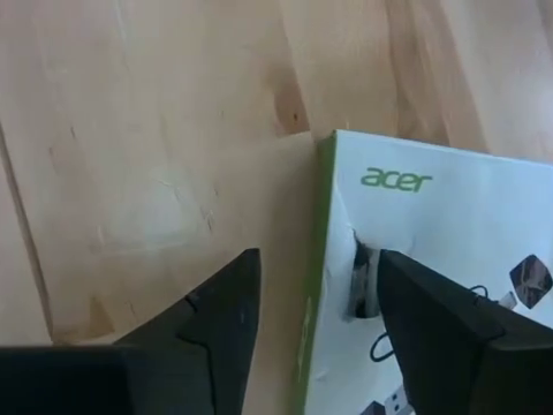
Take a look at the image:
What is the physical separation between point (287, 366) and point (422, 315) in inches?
2.01

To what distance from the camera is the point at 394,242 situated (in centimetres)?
10.3

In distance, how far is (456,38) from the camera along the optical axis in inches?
4.70

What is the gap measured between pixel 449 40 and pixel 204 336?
0.117 m

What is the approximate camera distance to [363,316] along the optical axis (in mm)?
103

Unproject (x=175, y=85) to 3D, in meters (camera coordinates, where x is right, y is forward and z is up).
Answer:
(-0.029, 0.111, 0.036)

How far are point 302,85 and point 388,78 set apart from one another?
0.028 m

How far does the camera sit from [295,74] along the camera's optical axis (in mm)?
114

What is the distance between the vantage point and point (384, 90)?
117 mm

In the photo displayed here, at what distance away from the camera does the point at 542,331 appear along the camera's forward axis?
0.201ft

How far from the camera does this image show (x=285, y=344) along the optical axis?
0.114 metres

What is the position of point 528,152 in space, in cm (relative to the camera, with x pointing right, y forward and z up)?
(8.4, 12.2, 1.8)

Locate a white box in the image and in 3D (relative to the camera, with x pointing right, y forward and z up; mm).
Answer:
(466, 265), at (55, 106, -17)

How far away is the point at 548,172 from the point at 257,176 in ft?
0.287

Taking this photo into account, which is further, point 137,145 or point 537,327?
point 137,145

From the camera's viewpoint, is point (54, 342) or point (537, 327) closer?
point (537, 327)

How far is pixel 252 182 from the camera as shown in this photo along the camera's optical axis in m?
0.113
